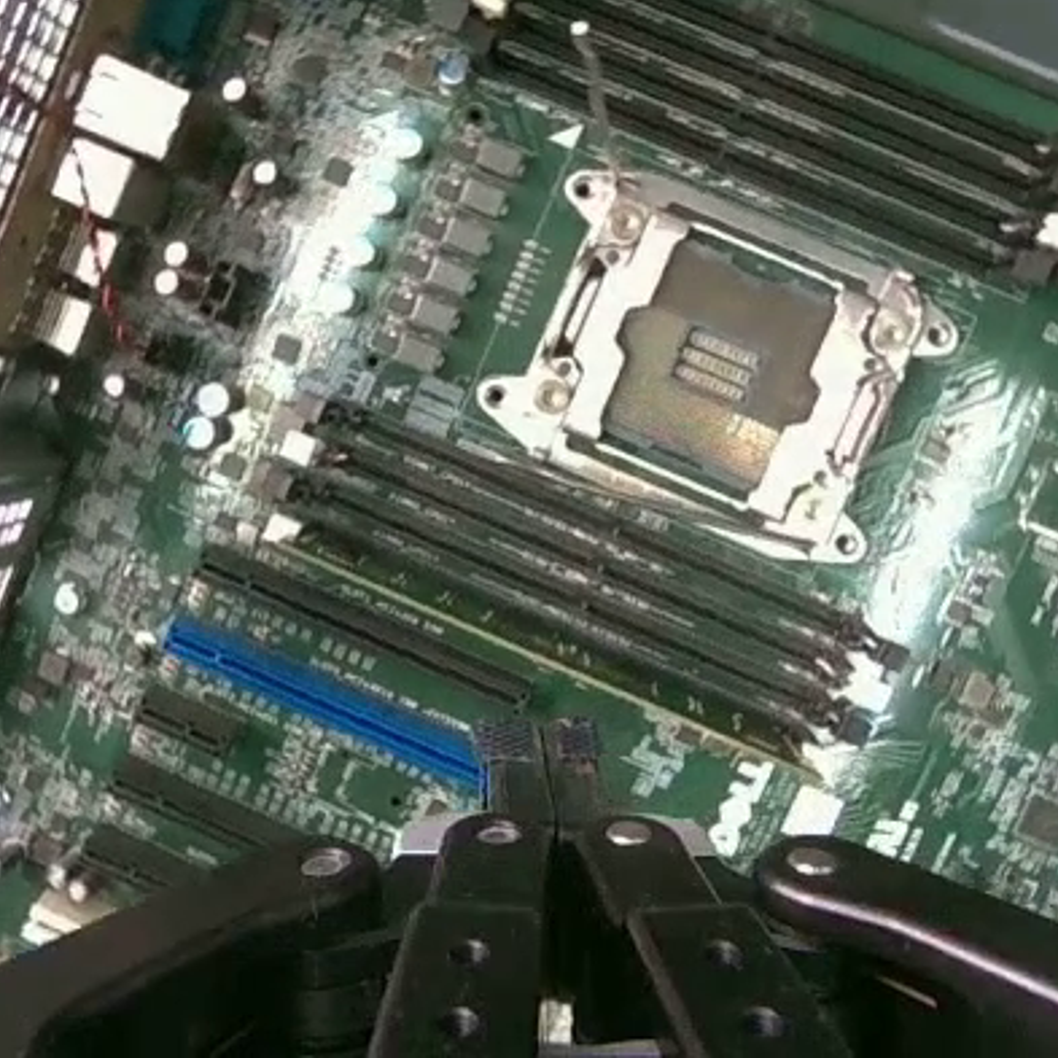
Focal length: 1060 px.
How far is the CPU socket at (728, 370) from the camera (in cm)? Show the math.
Real size ≈ 8.5 cm
Opposite edges: (557, 300), (876, 431)
Size in pixels = √((876 - 557)² + (431 - 300)²) = 345 px
Depth = focal length · real size / size in pixels = 1060 · 8.5 / 345 = 26.1 cm
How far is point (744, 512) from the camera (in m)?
0.27
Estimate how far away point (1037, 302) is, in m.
0.26
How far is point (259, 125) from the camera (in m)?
0.27
